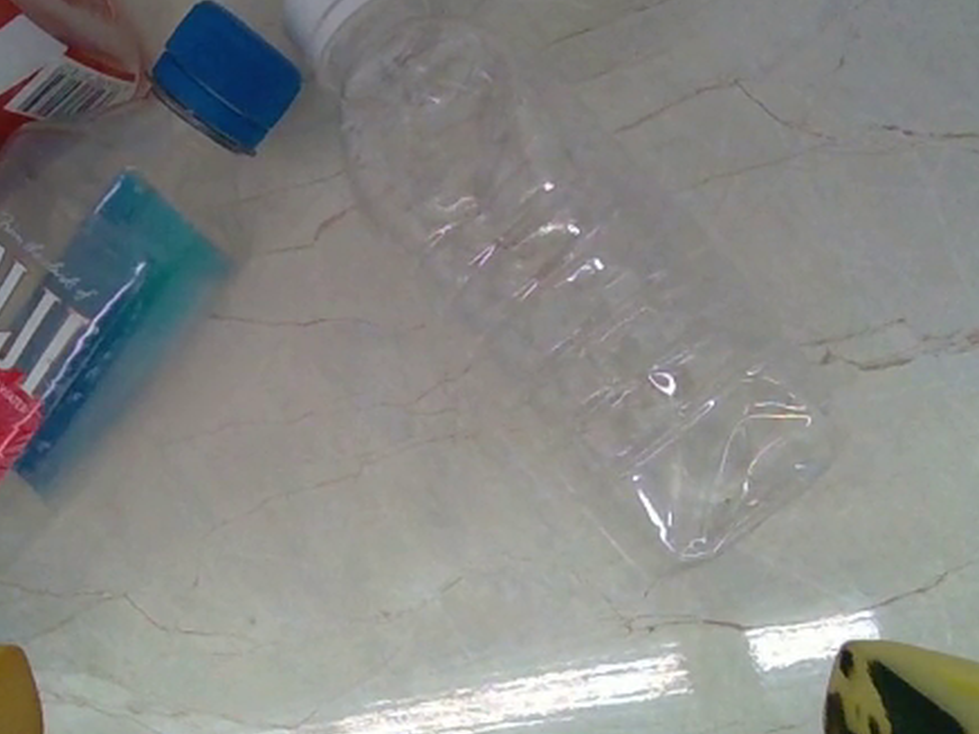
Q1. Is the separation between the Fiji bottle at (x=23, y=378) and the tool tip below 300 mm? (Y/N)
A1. Y

